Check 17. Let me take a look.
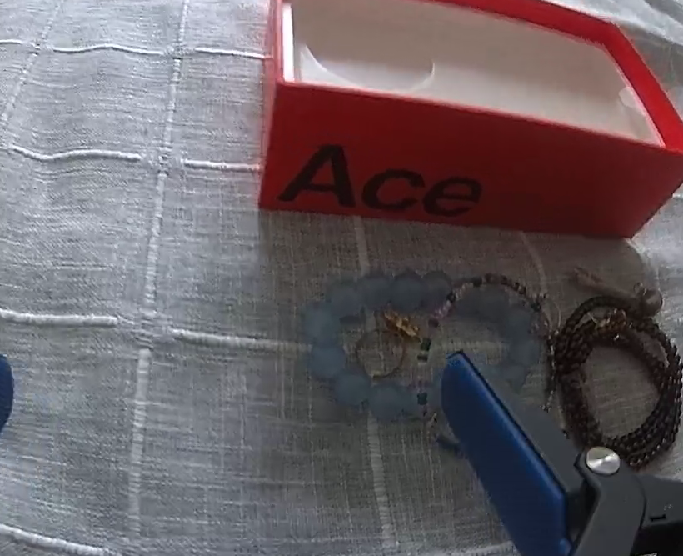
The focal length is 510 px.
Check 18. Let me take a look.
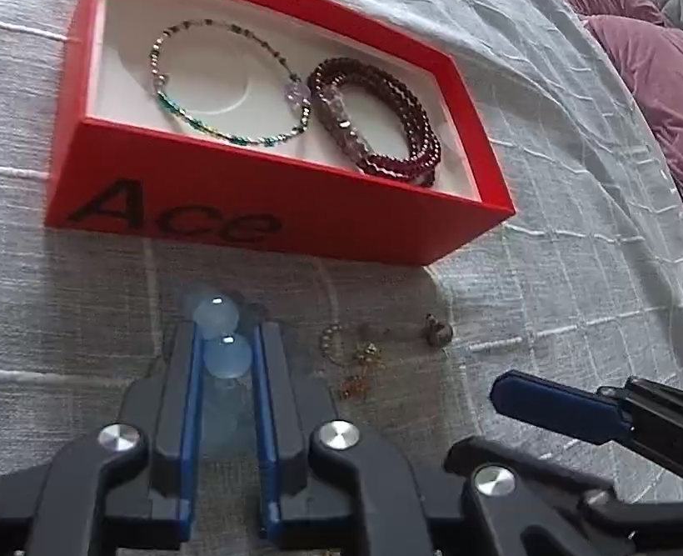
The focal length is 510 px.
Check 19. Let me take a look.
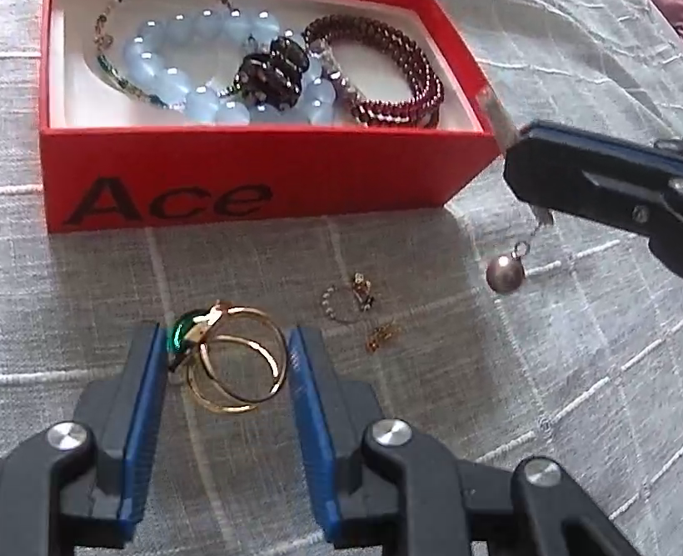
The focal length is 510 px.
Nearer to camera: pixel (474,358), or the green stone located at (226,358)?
It's the green stone located at (226,358).
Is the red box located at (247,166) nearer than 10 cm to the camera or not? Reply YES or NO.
NO.
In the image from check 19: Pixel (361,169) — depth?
It's 17.9 cm away.
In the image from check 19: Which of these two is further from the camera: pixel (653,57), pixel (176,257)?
Pixel (653,57) is further.
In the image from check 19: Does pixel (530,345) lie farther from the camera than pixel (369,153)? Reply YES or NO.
YES.
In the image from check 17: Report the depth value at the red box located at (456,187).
I'd estimate 17.4 cm.
